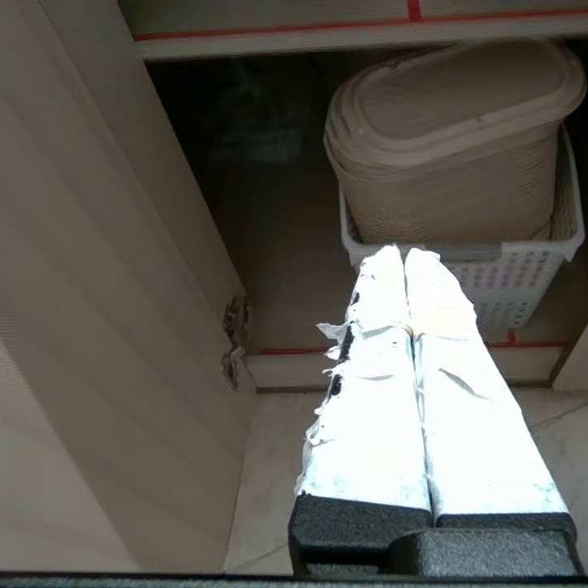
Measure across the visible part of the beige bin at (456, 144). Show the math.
Actual span ~ 22.4 cm
Edge pixels: (328, 152), (556, 138)
Span in pixels = sqrt((556 - 328)**2 + (152 - 138)**2) = 228 px
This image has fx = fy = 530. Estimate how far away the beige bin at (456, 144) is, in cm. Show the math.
Depth = focal length * actual span / span in pixels = 530 * 22.4 / 228 = 52.1 cm
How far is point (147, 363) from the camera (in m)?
0.422
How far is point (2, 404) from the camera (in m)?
0.274
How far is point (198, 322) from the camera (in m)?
0.516
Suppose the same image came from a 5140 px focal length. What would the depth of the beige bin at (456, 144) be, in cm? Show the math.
Depth = focal length * actual span / span in pixels = 5140 * 22.4 / 228 = 505.0 cm
